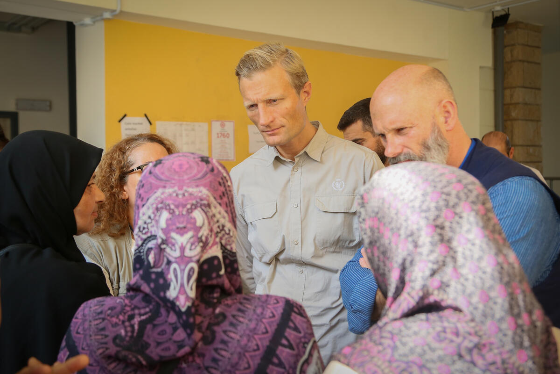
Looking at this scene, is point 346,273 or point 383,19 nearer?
point 346,273

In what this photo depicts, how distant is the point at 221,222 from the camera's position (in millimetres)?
1104

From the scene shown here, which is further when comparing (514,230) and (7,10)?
(7,10)

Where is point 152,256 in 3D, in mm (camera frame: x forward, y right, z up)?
(1021, -261, -142)

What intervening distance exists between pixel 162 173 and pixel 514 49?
246 inches

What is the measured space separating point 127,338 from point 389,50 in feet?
16.2

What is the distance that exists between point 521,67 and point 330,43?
277 cm

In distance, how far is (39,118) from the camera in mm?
6535

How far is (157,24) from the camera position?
4176 millimetres

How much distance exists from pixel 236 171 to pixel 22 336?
1.09m

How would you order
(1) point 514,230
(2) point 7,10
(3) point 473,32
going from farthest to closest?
(3) point 473,32 > (2) point 7,10 > (1) point 514,230

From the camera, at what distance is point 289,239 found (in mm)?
1970

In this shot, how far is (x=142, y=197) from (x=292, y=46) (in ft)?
13.9

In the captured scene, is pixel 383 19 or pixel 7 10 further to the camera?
pixel 383 19

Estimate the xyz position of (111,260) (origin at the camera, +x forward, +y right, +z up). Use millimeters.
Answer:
(2139, -726, -314)

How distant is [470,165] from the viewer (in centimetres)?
147

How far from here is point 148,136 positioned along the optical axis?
2.49 meters

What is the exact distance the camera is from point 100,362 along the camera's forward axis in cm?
102

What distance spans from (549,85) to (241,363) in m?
8.86

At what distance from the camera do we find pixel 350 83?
543 centimetres

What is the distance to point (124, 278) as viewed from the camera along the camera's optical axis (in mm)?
2123

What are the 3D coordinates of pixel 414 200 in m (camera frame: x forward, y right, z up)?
(1.02, 0.28, -0.03)

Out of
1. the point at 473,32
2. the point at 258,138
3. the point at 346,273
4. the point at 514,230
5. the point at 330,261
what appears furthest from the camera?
the point at 473,32
